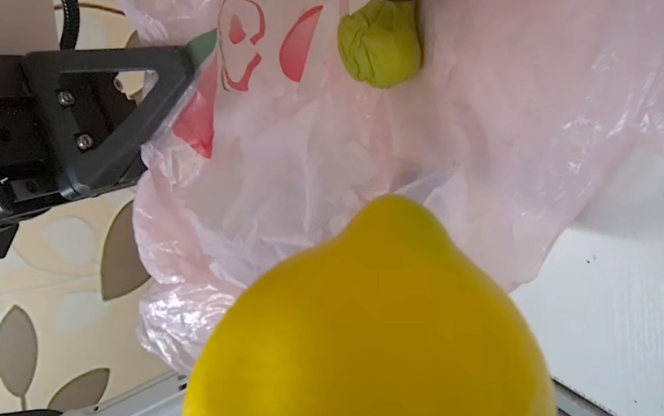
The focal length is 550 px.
Depth to the bag seen at (585, 2), please. Answer in millimetres.

251

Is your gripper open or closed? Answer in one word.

Open

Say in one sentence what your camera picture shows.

A large yellow object that looks like a lemon is close to the camera, in front of a crumpled pinkish plastic bag with a small wrinkled green item on it.

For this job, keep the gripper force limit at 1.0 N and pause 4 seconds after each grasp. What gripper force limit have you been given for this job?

1.0 N

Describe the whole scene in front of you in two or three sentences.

A smooth yellow lemon-like object fills the lower middle of the view, with a thin, crumpled pinkish plastic bag with red printing behind it. A wrinkled yellow-green lump sits near the top, and a black mechanical part with screws comes in from the left. A white surface is visible on the right, and a cream leaf-patterned surface is on the left.

